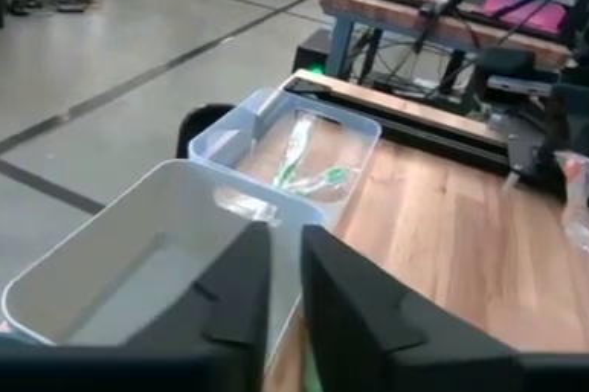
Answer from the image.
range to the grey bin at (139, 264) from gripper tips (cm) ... 29.7
